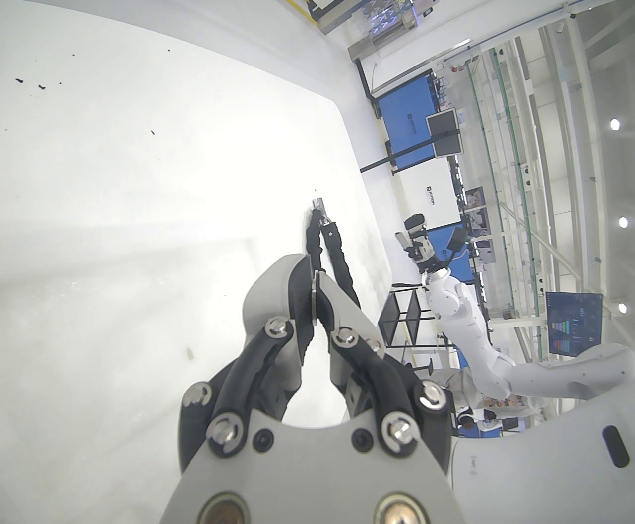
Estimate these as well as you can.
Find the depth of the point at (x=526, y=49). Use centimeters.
The point at (x=526, y=49) sits about 337.6 cm away.
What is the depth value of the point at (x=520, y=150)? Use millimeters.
Its depth is about 4034 mm.
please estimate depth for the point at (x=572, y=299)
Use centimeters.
It's roughly 283.1 cm from the lens.
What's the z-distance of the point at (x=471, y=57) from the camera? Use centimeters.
Somewhere near 323.6 cm.
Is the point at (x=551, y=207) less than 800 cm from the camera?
Yes
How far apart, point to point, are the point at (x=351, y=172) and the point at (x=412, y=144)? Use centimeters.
Close to 406.5 cm.
